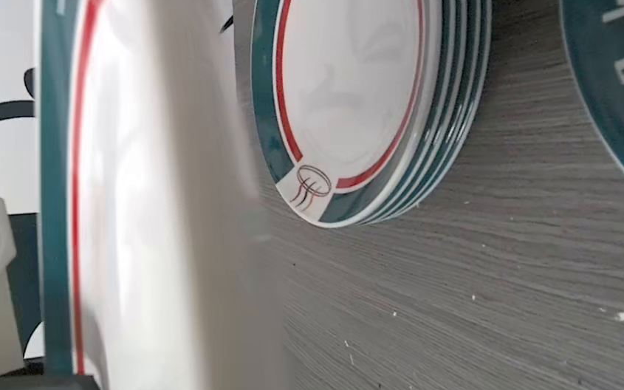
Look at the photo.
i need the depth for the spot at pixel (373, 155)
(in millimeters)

300 millimeters

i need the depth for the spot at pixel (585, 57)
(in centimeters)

18.6 centimeters

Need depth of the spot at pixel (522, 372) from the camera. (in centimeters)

27.3 centimeters

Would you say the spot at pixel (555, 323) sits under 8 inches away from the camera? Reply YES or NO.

NO

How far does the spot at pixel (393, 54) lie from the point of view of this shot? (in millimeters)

281 millimeters

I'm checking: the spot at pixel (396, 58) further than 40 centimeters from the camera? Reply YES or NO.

NO

